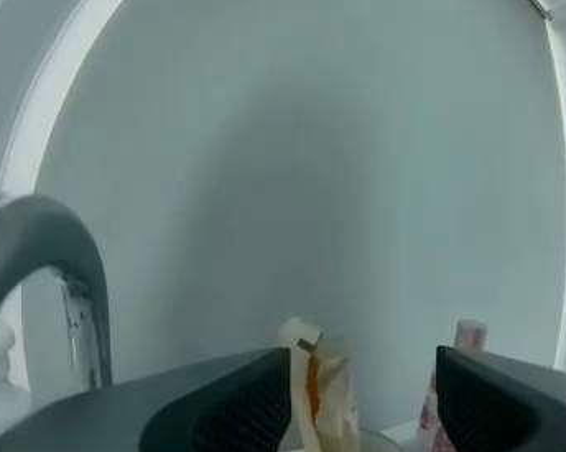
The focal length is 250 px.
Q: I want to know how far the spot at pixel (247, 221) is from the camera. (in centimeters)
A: 39.4 cm
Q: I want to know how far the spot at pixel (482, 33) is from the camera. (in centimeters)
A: 53.0 cm
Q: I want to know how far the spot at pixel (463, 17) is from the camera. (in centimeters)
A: 51.4 cm
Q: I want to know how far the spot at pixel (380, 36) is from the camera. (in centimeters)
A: 45.2 cm
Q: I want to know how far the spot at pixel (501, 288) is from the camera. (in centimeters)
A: 49.0 cm
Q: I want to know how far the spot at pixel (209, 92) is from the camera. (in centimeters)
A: 39.1 cm
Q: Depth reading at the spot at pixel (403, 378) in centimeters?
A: 42.8 cm
